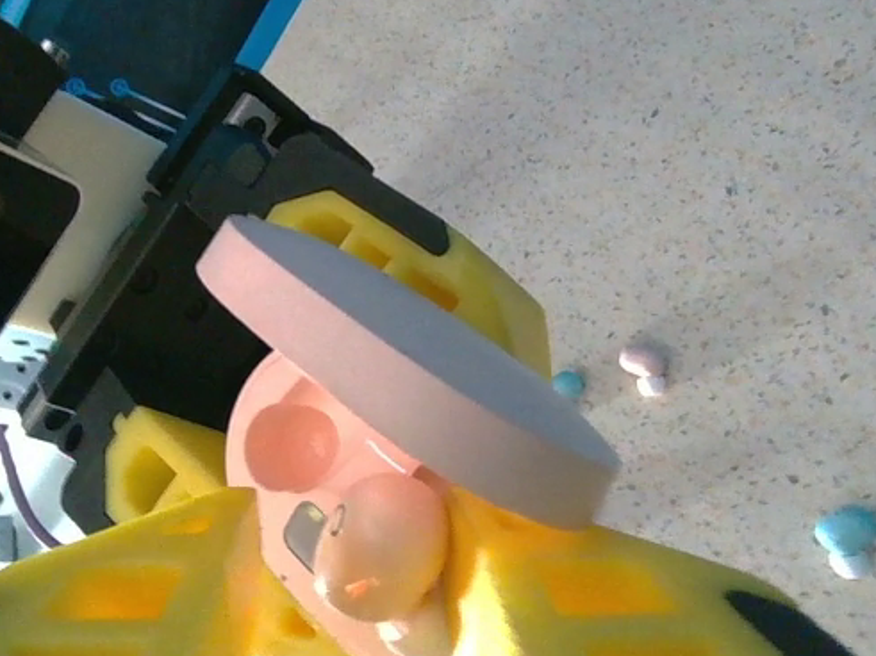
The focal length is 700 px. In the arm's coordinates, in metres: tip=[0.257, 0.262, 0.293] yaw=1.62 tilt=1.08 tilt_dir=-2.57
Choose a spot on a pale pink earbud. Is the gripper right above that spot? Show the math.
Pale pink earbud: at (382, 548)
Where the gripper would land: (350, 521)
Gap right in the picture ≈ 0.011 m
Gap up in the picture ≈ -0.004 m
Picture right, in the arm's axes = (cos(yaw), sin(yaw)) = (cos(1.62), sin(1.62)) = (-0.049, 0.999)
Picture up, in the arm's axes = (-sin(yaw), cos(yaw)) = (-0.999, -0.049)
Move = gap right * picture right + gap up * picture up = 0.011 * (-0.049, 0.999) + (-0.004) * (-0.999, -0.049) = (0.003, 0.011) m
New position = tip + move = (0.257, 0.262) + (0.003, 0.011) = (0.260, 0.273) m
Distance to move = sqrt(0.003^2 + 0.011^2) = 0.011 m
Lined up (within 0.02 m)? 0.011 < 0.02, so yes
